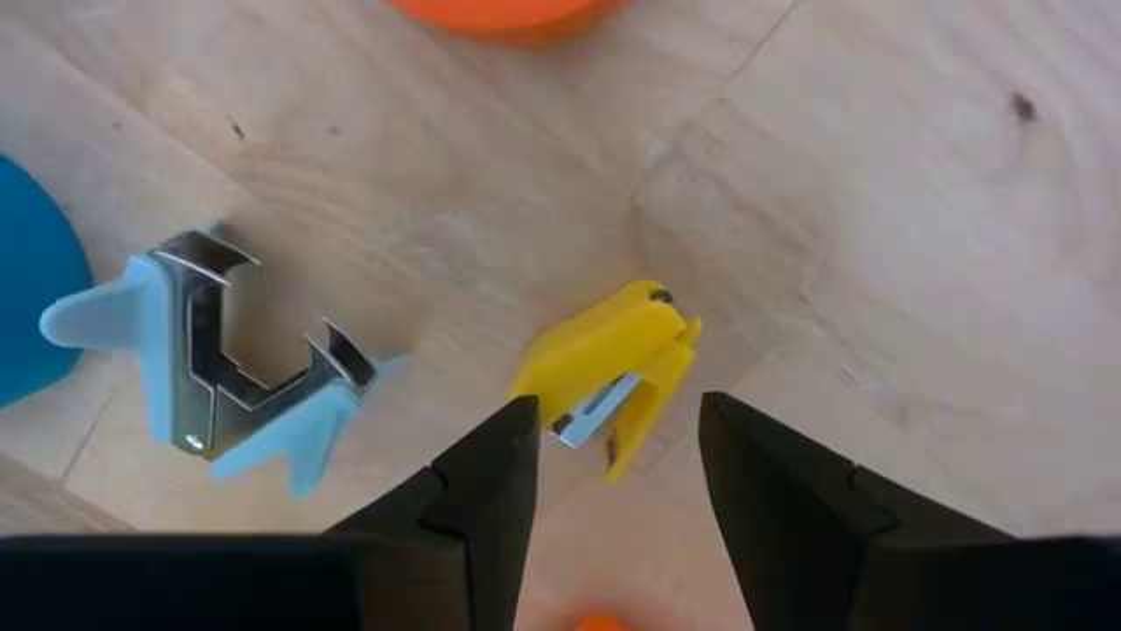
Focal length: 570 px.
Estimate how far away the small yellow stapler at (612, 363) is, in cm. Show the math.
Real size: about 2.8 cm
Edge pixels: (559, 324), (666, 404)
Apparent size = sqrt((666 - 559)^2 + (404 - 324)^2) = 134 px
Depth = focal length * real size / apparent size = 570 * 2.8 / 134 = 11.9 cm
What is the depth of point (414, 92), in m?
0.11
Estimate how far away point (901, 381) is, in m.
0.13
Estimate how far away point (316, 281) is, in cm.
12.3
